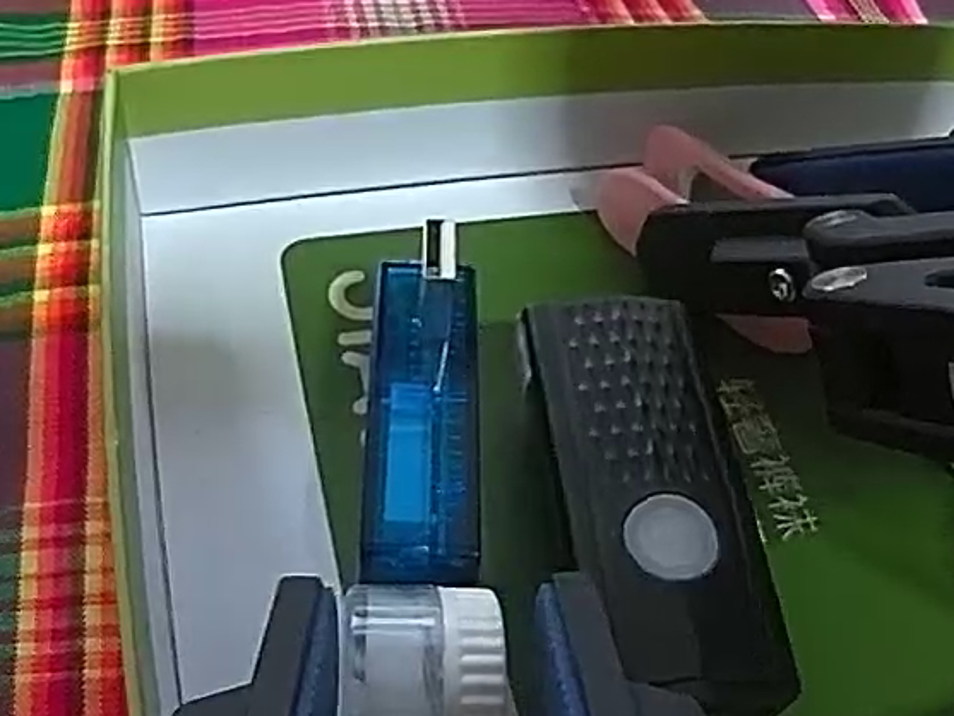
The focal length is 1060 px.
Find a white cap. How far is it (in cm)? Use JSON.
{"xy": [422, 687], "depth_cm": 11.5}
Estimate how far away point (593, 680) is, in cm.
9.5
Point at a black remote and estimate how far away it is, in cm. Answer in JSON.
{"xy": [660, 489], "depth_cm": 13.6}
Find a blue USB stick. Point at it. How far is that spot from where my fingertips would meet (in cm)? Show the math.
Where the fingertips would meet: at (422, 611), depth ≈ 13.1 cm
Blue USB stick: at (417, 411), depth ≈ 14.1 cm
Forward = object depth - fingertip depth = 14.1 - 13.1 = 1.0 cm
Right of the fingertips ≈ -0.1 cm
Down from the fingertips ≈ -2.5 cm
Straight-line distance = sqrt(forward^2 + right^2 + down^2) = sqrt(1.0^2 + (-0.1)^2 + (-2.5)^2) = 2.7 cm
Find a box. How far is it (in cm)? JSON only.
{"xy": [153, 129], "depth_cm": 17.7}
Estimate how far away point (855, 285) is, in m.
0.111
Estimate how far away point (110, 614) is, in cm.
14.3
